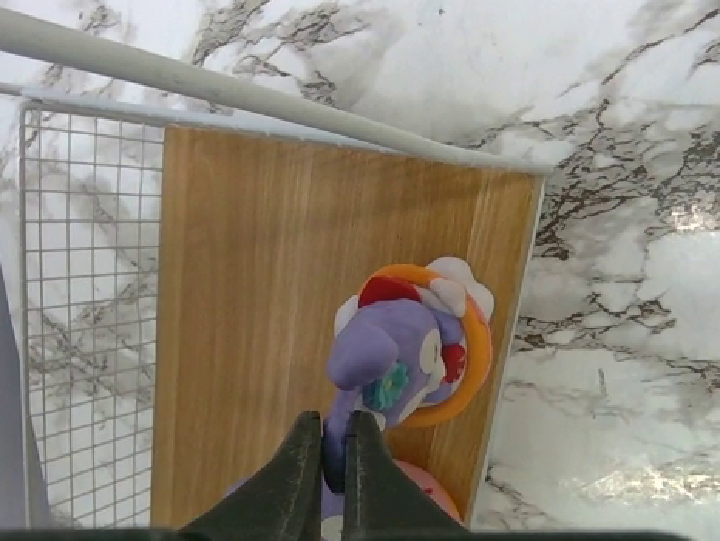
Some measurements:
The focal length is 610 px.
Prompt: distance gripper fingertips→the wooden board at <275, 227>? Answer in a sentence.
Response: The distance from the fingertips to the wooden board at <275, 227> is 5.7 in.

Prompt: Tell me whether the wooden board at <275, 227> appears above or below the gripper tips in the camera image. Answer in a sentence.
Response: In the camera image, the wooden board at <275, 227> is above the gripper tips.

